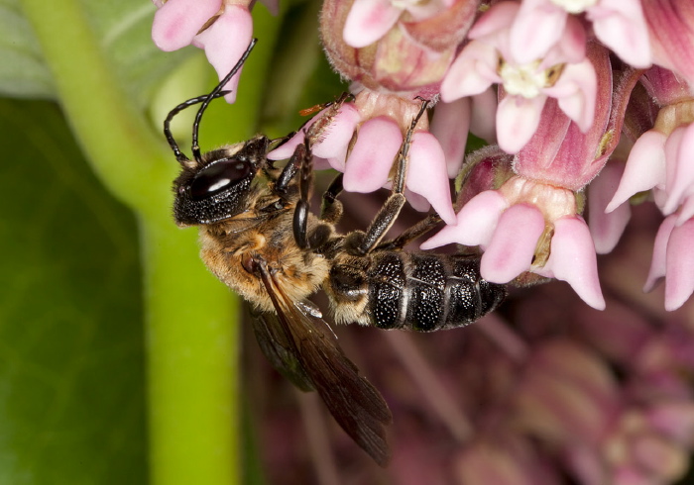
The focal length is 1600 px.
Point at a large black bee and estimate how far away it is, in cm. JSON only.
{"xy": [313, 260], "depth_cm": 10.5}
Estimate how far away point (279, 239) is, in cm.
10.4
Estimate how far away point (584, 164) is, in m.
0.09
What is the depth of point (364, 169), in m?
0.09
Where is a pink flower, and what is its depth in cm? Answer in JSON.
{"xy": [383, 148], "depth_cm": 9.1}
